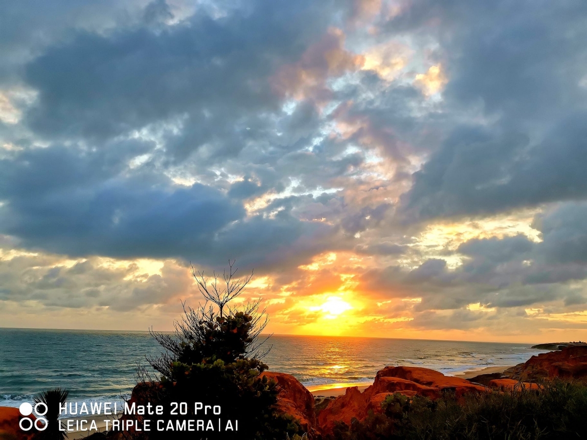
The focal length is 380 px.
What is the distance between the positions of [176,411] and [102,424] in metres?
17.6

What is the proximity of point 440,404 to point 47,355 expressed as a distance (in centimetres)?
8278

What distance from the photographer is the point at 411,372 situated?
15.0m

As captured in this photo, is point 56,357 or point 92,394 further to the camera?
point 56,357

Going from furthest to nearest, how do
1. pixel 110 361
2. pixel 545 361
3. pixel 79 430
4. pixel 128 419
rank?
pixel 110 361
pixel 545 361
pixel 79 430
pixel 128 419

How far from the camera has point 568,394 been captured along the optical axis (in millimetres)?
6234

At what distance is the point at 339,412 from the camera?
45.2 ft

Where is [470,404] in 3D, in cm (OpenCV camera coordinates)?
(303, 315, 646)

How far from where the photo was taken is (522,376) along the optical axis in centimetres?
1463

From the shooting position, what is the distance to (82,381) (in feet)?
138

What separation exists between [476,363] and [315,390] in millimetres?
48748

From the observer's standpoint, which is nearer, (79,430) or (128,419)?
(128,419)

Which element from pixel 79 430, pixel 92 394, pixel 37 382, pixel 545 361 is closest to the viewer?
pixel 79 430

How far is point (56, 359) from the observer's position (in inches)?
2559

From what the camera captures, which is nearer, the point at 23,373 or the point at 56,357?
the point at 23,373

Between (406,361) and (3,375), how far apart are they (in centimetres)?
6731

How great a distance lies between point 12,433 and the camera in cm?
1089

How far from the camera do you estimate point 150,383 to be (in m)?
9.72

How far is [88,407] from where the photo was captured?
89.9 ft

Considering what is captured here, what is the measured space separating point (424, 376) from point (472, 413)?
29.0ft

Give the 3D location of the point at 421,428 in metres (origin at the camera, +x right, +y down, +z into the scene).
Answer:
(2.01, 3.26, 5.91)

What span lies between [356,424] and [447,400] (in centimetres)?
216

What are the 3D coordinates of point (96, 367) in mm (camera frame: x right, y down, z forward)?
(-28176, 21105, 54125)
